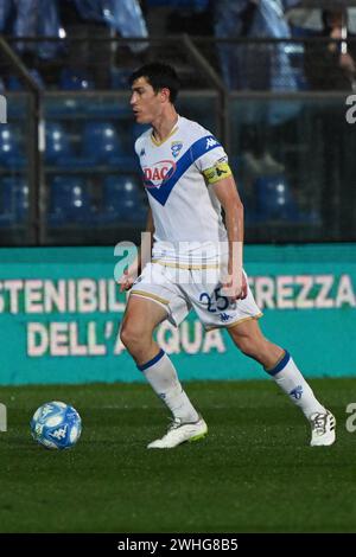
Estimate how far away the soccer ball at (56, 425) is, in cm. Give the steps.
Edges: (30, 425), (82, 425)
Real span ~ 31.6 cm
Apparent span = 82 - 30 = 52 px
Focal length ~ 1580 px
Distance from the camera = focal length * real span / apparent span = 1580 * 31.6 / 52 = 960.2 cm
